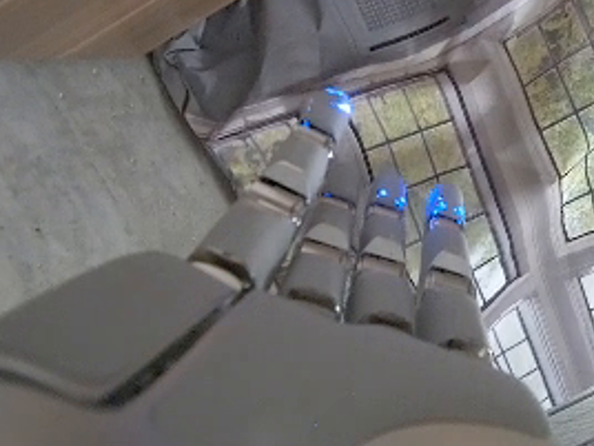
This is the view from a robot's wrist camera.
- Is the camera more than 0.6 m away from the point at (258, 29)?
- Yes.
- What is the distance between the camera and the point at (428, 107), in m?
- Close to 0.702 m.
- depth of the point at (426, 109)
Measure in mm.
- 704 mm from the camera.
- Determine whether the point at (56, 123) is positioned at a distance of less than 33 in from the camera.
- Yes.
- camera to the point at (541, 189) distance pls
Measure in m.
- I'd say 0.636 m.
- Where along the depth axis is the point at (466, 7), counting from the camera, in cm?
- About 66.5 cm.
